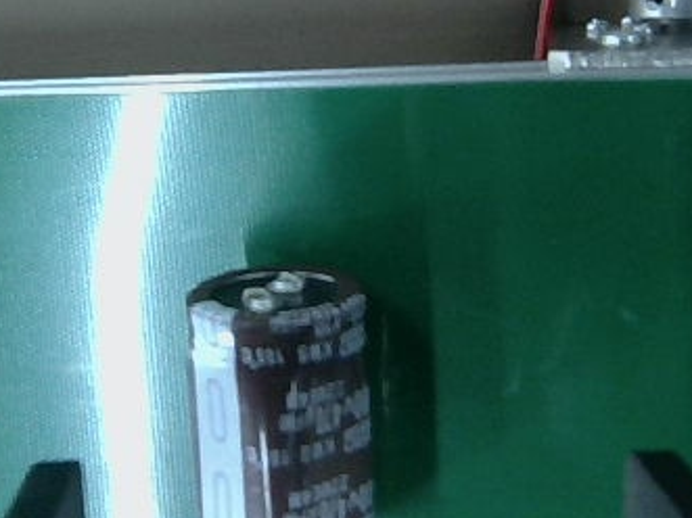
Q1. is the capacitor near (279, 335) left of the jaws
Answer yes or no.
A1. yes

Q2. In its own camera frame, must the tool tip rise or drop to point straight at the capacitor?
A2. up

